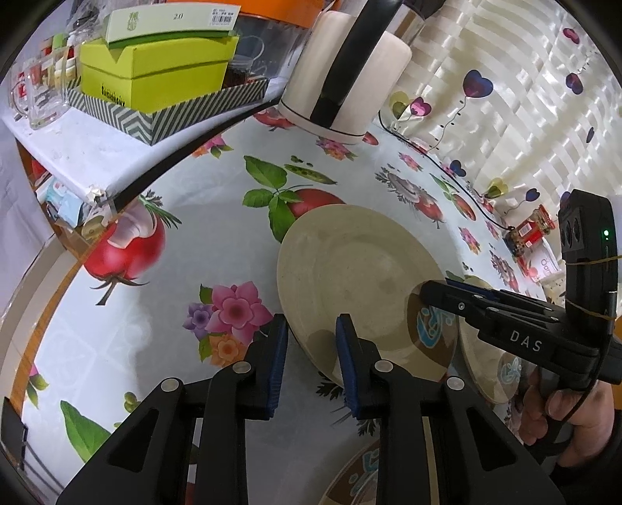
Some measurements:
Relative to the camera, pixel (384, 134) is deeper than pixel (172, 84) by 243 mm.
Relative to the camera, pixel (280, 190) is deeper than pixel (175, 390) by 141 mm.
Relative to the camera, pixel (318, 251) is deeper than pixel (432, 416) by 88 mm.
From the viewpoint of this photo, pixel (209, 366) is 112 mm away.
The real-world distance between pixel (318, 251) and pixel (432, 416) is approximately 113 mm.
